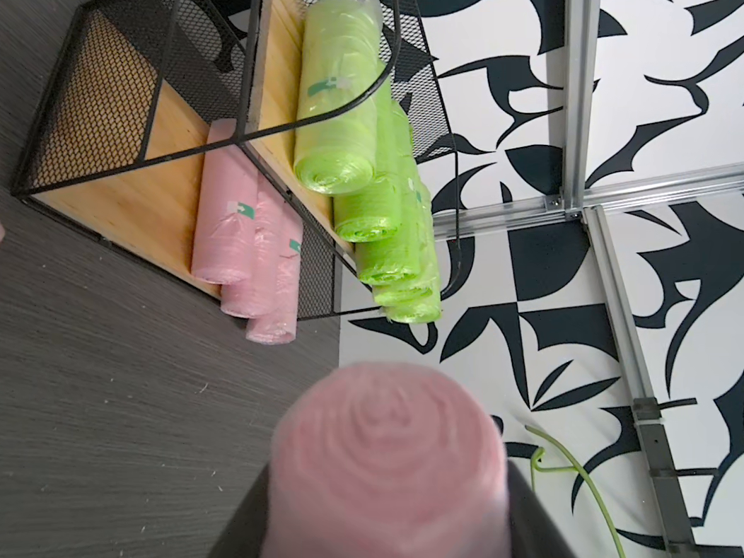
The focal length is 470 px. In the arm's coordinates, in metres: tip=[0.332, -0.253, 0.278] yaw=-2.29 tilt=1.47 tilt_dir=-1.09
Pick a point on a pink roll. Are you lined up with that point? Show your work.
Pink roll: at (385, 553)
Where the gripper would land, going straight down: left of the image
Error right in the image ≈ -0.029 m, after correcting for the viewing angle (in raw pixels, the point is right of the landing spot)
Error up in the image ≈ -0.014 m
Image right, in the arm's axes = (cos(yaw), sin(yaw)) = (cos(-2.29), sin(-2.29)) = (-0.659, -0.752)
Image up, in the arm's axes = (-sin(yaw), cos(yaw)) = (0.752, -0.659)
Move = error right × image right + error up × image up = -0.029 × (-0.659, -0.752) + (-0.014) × (0.752, -0.659) = (0.009, 0.031) m
New position = tip + move = (0.332, -0.253) + (0.009, 0.031) = (0.341, -0.222) m
Distance to move = √(0.009² + 0.031²) = 0.032 m
Lined up (within 0.02 m)? 0.032 ≥ 0.02, so no
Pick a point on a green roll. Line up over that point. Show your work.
Green roll: at (337, 143)
Where the gripper would land, going straight down: left of the image
Error right in the image ≈ 0.073 m
Error up in the image ≈ 0.198 m
Image right, in the arm's axes = (cos(yaw), sin(yaw)) = (cos(-2.29), sin(-2.29)) = (-0.659, -0.752)
Image up, in the arm's axes = (-sin(yaw), cos(yaw)) = (0.752, -0.659)
Move = error right × image right + error up × image up = 0.073 × (-0.659, -0.752) + 0.198 × (0.752, -0.659) = (0.101, -0.185) m
New position = tip + move = (0.332, -0.253) + (0.101, -0.185) = (0.433, -0.438) m
Distance to move = √(0.101² + (-0.185)²) = 0.211 m
Lined up before the move (within 0.02 m)? 0.211 ≥ 0.02, so no
